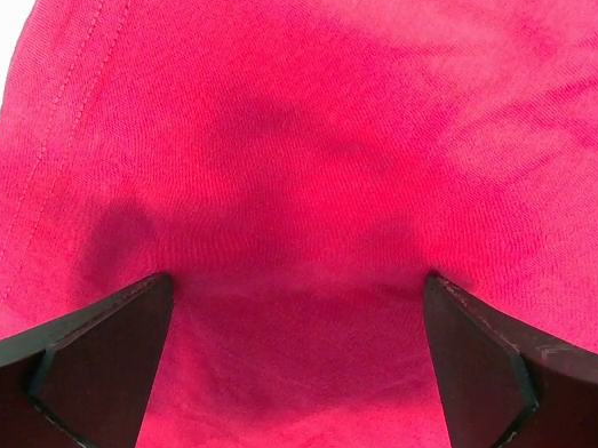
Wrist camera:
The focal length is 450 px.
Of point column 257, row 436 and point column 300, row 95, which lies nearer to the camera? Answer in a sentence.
Comparing point column 257, row 436 with point column 300, row 95, the nearer to the camera is point column 300, row 95.
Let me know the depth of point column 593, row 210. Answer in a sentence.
Point column 593, row 210 lies at roughly 5.5 inches from the camera.
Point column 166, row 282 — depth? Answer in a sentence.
Relative to the camera, point column 166, row 282 sits at a depth of 5.7 inches.
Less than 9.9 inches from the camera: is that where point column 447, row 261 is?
Yes.
